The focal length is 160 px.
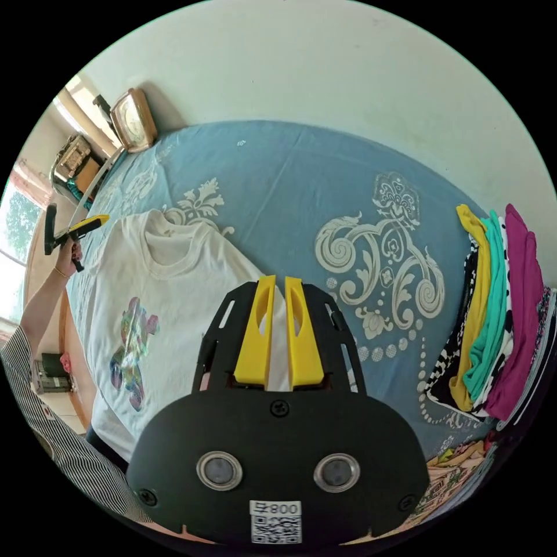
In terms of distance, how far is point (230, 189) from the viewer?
30.6 centimetres

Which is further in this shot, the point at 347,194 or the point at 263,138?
the point at 263,138

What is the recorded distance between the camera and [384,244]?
23.7cm

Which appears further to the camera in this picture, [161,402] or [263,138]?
[263,138]

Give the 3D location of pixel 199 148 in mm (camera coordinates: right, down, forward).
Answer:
(-254, -424, 368)

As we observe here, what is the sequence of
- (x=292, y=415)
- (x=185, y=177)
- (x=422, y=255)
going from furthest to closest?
(x=185, y=177)
(x=422, y=255)
(x=292, y=415)

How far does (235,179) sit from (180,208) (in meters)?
0.148

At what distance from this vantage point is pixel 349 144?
11.29 inches

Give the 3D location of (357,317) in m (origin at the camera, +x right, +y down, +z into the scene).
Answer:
(0.114, 0.051, 0.222)

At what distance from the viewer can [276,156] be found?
0.304 meters

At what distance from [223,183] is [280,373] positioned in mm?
389

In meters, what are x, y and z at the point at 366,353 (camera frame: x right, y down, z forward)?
(0.128, 0.104, 0.208)

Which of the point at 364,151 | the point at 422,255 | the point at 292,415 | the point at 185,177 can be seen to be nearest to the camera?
the point at 292,415

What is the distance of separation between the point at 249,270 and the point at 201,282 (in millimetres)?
93

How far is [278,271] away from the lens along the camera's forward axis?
25.4cm

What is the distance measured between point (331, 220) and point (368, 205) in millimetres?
83

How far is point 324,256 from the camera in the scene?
24.8cm

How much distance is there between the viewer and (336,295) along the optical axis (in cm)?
23.4

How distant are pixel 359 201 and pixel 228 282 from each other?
10.87 inches

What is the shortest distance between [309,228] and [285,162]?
17.8 centimetres

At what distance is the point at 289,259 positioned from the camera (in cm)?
25.6

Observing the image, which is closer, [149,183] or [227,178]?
[227,178]

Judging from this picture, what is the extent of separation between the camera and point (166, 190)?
34.8cm
